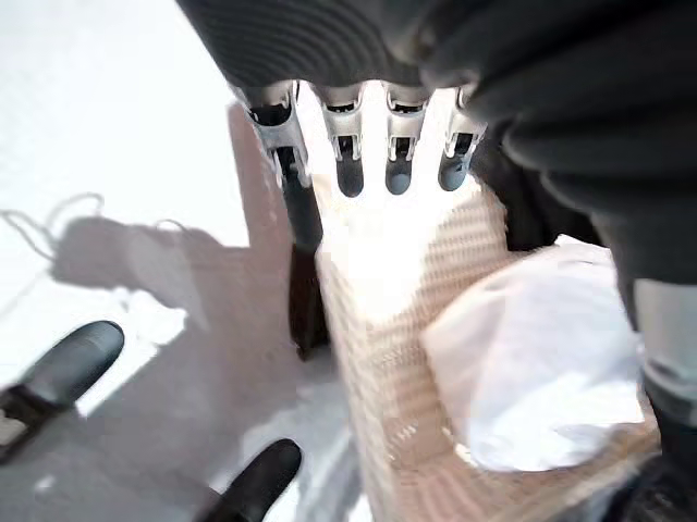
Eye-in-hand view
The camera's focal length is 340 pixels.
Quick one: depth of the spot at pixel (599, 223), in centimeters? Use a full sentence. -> Seen from the camera, the spot at pixel (599, 223) lies at a depth of 6.9 cm.
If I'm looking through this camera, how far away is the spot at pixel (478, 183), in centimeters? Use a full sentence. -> The estimated depth of the spot at pixel (478, 183) from the camera is 33.6 cm.
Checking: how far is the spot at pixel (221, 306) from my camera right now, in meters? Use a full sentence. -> In camera coordinates, the spot at pixel (221, 306) has a depth of 0.535 m.
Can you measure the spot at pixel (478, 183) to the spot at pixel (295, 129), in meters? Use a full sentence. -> The 3D distance between the spot at pixel (478, 183) and the spot at pixel (295, 129) comes to 0.276 m.
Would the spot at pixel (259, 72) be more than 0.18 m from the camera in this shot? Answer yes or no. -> no
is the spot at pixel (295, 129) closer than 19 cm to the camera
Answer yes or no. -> yes
